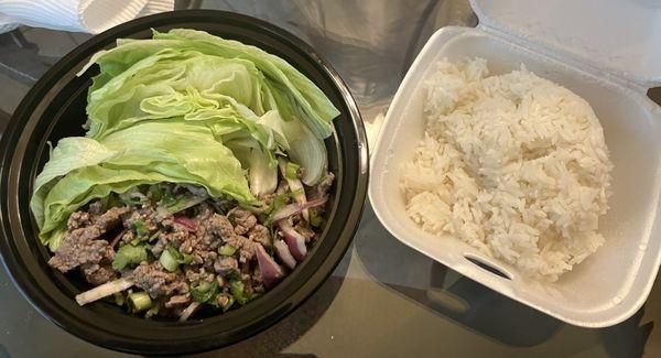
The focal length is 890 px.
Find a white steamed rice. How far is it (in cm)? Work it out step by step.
Location: (509, 169)
Edge pixels: (427, 80), (591, 252)
Apparent span = √((591 − 427)² + (252 − 80)²) = 238 px
Physical span ≈ 13.6 cm
Distance = focal length × physical span / apparent span = 890 × 13.6 / 238 = 50.9 cm
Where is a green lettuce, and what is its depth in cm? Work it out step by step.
Location: (185, 126)
Edge pixels: (38, 176), (322, 93)
Apparent span = √((322 − 38)² + (176 − 93)²) = 296 px
Physical span ≈ 15.8 cm
Distance = focal length × physical span / apparent span = 890 × 15.8 / 296 = 47.5 cm
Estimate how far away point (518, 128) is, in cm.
51.3
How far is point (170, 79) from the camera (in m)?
0.479
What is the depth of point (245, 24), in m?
0.507
